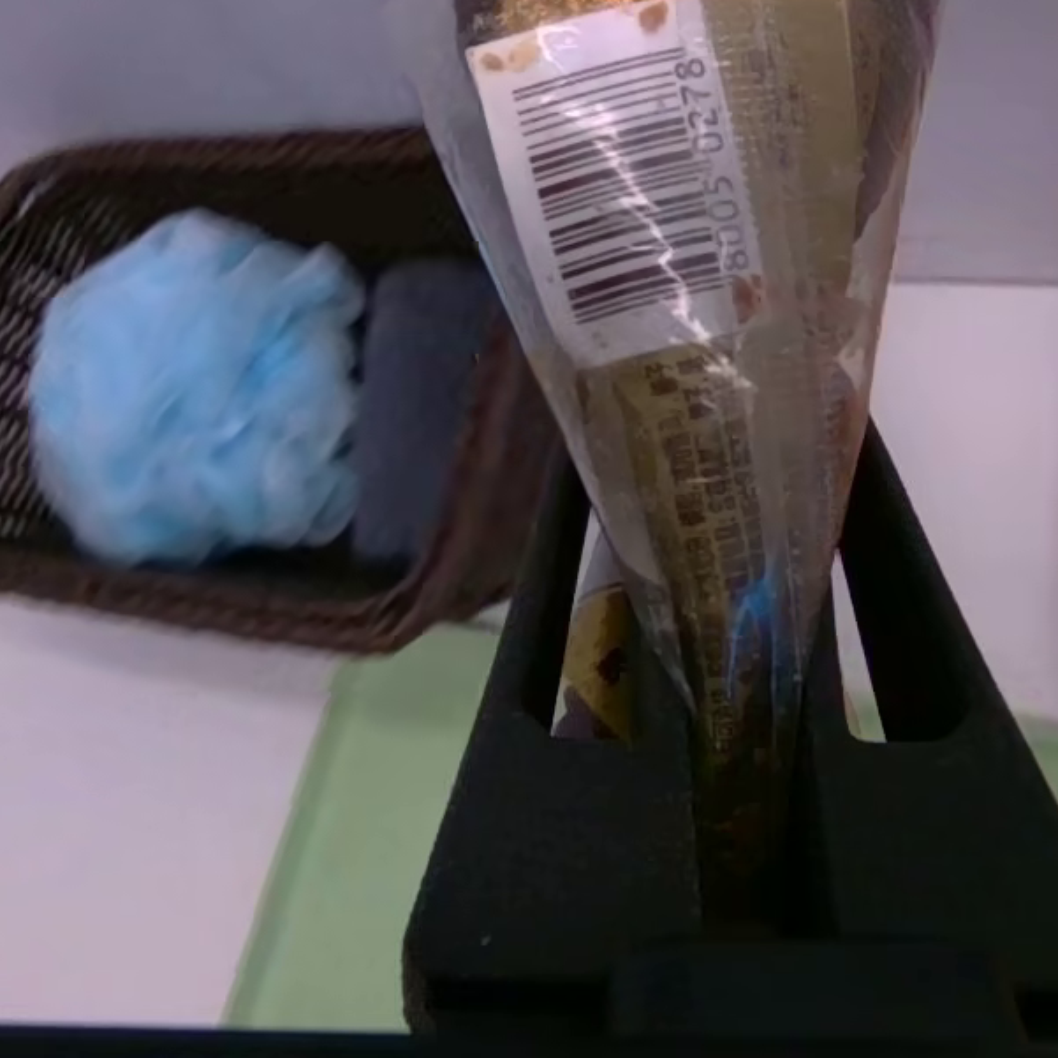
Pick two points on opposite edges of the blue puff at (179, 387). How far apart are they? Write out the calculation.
Real size ≈ 12.1 cm
Endpoints: (30, 383), (354, 392)
Size in the image = √((354 - 30)² + (392 - 383)²) = 324 px
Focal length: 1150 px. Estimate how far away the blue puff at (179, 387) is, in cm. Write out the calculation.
Depth = focal length × real size / size in the image = 1150 × 12.1 / 324 = 42.9 cm
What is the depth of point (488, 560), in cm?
38.2
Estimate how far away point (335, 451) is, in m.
0.45
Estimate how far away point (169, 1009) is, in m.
0.44
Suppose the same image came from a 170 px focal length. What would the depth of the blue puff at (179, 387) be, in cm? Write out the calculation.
Depth = focal length × real size / size in the image = 170 × 12.1 / 324 = 6.3 cm
